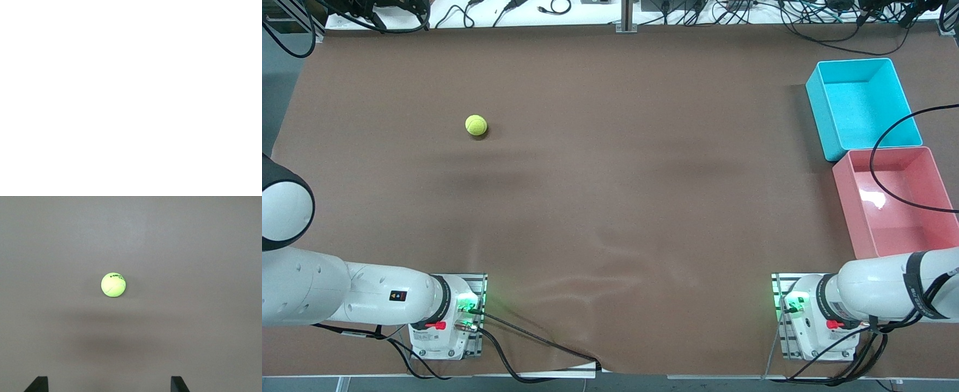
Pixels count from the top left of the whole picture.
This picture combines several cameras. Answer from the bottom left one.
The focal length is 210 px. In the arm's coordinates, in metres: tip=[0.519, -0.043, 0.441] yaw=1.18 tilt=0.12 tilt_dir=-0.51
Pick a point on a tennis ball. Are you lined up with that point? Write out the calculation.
Tennis ball: at (113, 284)
Spot straight below the gripper: (121, 294)
Error right in the picture ≈ -0.019 m
Error up in the picture ≈ 0.028 m
Picture right, in the arm's axes = (cos(yaw), sin(yaw)) = (cos(1.18), sin(1.18)) = (0.381, 0.925)
Picture up, in the arm's axes = (-sin(yaw), cos(yaw)) = (-0.925, 0.381)
Move = error right · picture right + error up · picture up = -0.019 · (0.381, 0.925) + 0.028 · (-0.925, 0.381) = (-0.033, -0.007) m
Goal = tip + move = (0.519, -0.043) + (-0.033, -0.007) = (0.486, -0.050) m
Distance to move = √((-0.033)² + (-0.007)²) = 0.034 m
Lined up (within 0.02 m)? 0.034 ≥ 0.02, so no
